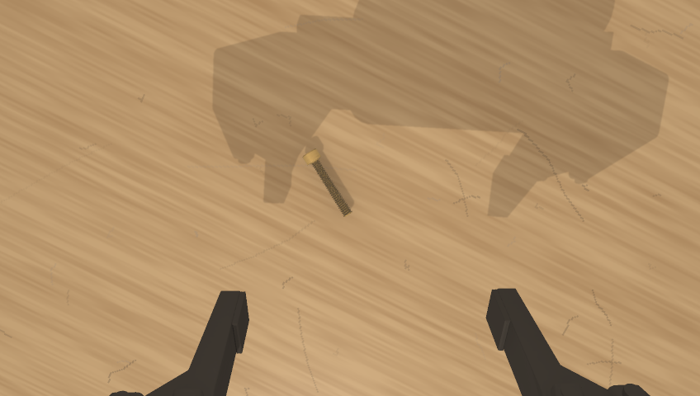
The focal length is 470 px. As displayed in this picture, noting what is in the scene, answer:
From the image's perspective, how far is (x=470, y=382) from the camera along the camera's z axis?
187mm

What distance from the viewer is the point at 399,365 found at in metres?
0.19

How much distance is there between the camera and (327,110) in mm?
177

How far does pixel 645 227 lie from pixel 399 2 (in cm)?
12.5

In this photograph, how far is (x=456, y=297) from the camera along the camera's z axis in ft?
0.60

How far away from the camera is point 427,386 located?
7.39 inches

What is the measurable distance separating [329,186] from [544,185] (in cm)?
8.1

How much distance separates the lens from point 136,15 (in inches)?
6.91

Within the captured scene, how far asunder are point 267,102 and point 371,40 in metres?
0.04

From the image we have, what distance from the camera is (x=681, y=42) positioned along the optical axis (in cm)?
17.0

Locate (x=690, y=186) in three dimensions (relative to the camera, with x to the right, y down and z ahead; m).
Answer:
(0.127, -0.004, 0.176)

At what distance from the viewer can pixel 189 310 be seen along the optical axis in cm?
18.7

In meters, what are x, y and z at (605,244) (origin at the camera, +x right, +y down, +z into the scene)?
(0.097, 0.018, 0.179)

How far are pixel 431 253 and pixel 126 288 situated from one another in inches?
4.76

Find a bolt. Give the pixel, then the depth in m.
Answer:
(314, 161), 0.174 m
